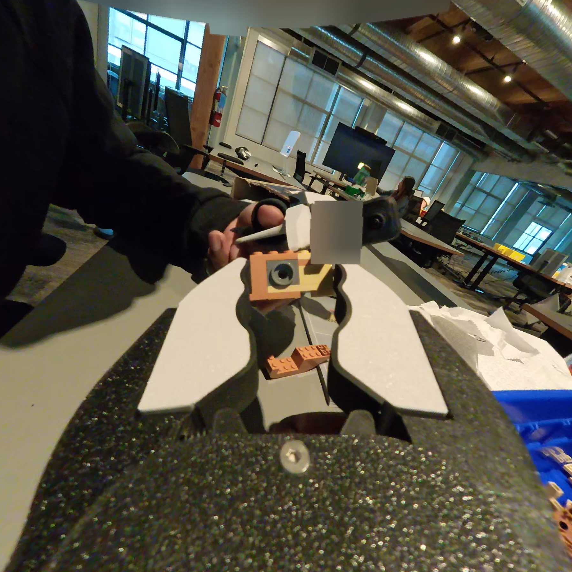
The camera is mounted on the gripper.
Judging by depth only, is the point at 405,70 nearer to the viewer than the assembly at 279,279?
no
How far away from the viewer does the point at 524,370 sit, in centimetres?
33.4
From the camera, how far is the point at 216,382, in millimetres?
68
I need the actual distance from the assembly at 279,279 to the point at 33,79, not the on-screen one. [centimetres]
23.6
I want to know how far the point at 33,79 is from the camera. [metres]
0.186
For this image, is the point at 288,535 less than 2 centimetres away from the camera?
no
